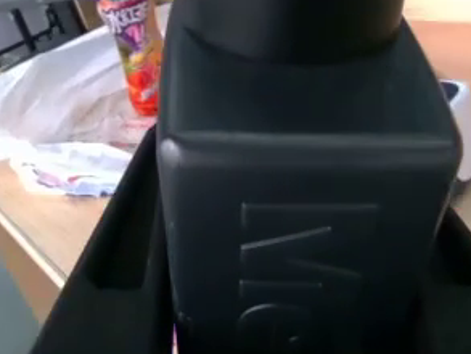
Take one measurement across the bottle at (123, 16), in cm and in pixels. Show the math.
Actual span ≈ 5.7 cm
Endpoints: (104, 22), (155, 7)
Span in the image = √((155 − 104)² + (22 − 7)²) = 53 px
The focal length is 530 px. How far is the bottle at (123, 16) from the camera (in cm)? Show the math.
Depth = focal length × actual span ÷ span in the image = 530 × 5.7 ÷ 53 = 57.0 cm
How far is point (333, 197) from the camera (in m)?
0.064
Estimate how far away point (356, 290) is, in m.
0.074
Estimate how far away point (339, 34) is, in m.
0.068
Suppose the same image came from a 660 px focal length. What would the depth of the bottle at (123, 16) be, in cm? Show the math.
Depth = focal length × actual span ÷ span in the image = 660 × 5.7 ÷ 53 = 71.0 cm
